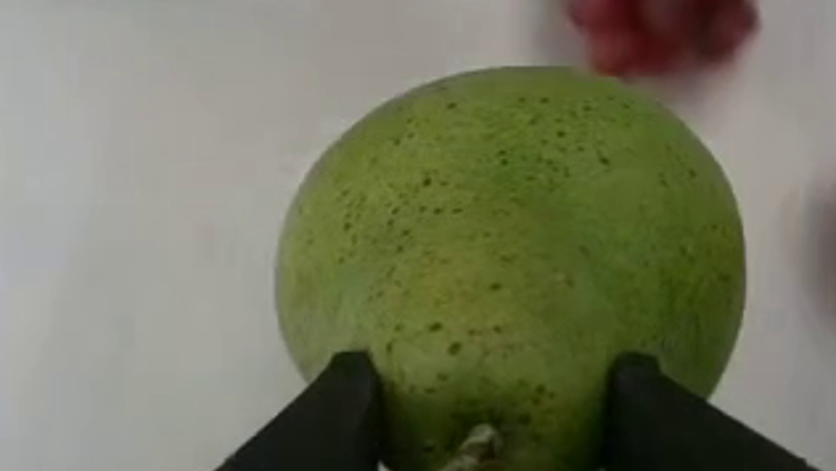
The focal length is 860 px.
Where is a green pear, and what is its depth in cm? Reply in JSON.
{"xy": [511, 263], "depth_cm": 10.8}
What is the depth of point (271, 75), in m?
0.307
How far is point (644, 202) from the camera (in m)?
0.125
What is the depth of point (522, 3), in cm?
31.0
